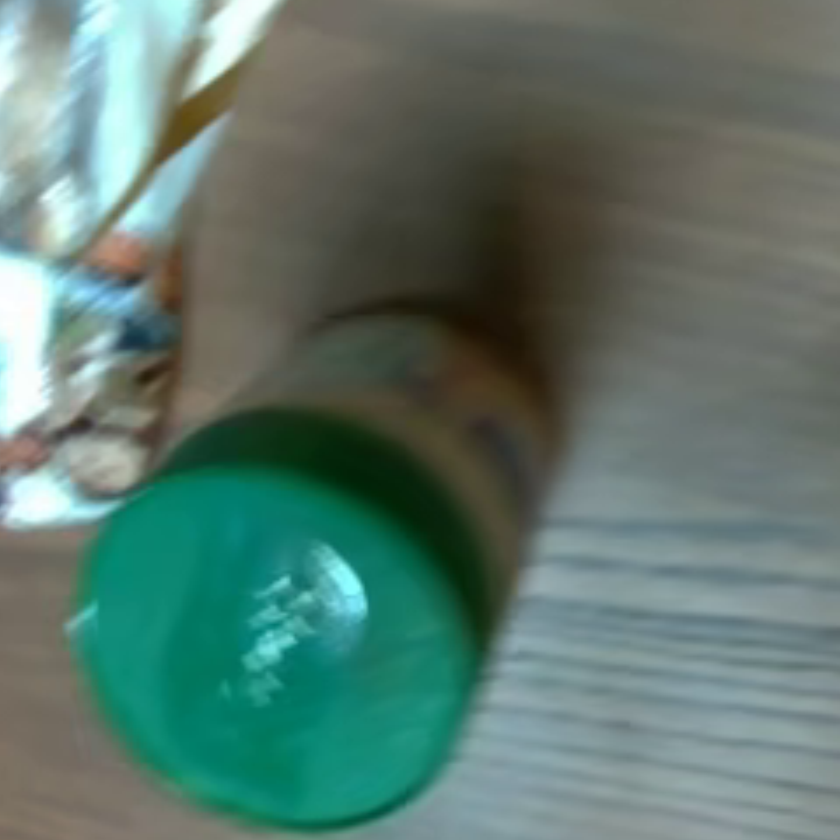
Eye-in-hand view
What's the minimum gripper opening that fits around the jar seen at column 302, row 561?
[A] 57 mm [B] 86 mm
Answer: A
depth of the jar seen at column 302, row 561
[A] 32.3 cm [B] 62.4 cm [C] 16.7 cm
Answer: C
